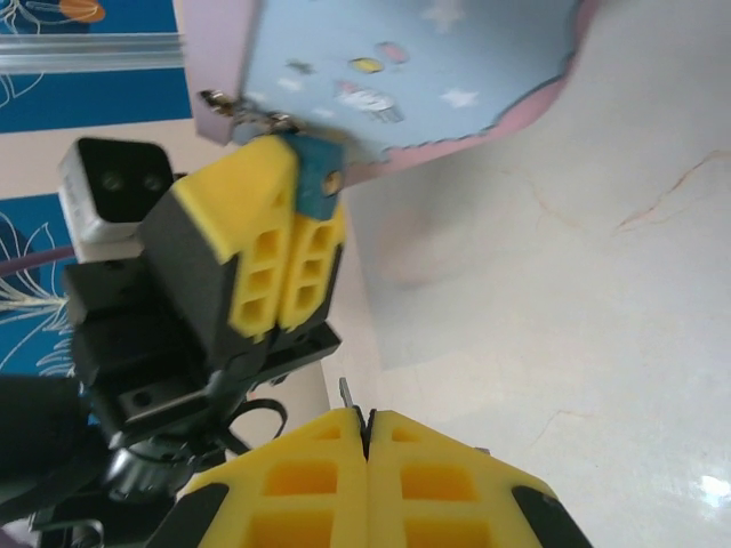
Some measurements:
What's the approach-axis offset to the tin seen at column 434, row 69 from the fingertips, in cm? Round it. 3 centimeters
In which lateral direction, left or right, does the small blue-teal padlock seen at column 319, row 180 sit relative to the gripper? left
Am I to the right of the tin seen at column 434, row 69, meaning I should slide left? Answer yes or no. no
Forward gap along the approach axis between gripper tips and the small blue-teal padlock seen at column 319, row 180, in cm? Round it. 7 centimeters
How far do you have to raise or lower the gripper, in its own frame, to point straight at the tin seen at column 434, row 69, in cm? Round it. up by 7 centimeters
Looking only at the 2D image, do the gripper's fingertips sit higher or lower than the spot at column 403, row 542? higher
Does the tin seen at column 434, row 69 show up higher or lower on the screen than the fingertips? higher
